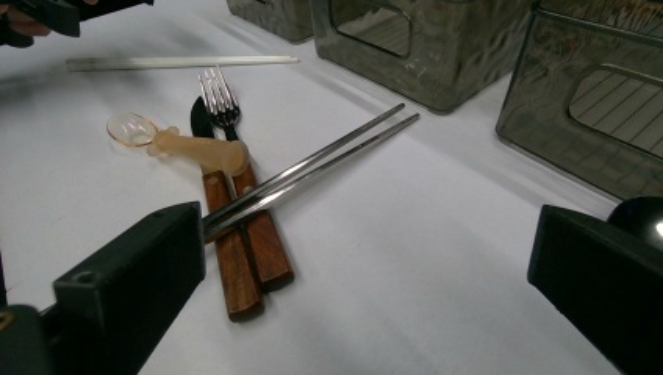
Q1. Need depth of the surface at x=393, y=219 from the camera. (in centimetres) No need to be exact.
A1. 18 cm

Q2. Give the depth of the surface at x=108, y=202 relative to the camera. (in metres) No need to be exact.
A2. 0.21 m

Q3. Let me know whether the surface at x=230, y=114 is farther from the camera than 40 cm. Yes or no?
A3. no

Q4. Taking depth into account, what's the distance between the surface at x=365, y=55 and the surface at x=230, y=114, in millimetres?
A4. 113 mm

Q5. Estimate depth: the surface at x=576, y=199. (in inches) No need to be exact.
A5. 7 in

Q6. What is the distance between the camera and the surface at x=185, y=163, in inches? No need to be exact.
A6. 9 in

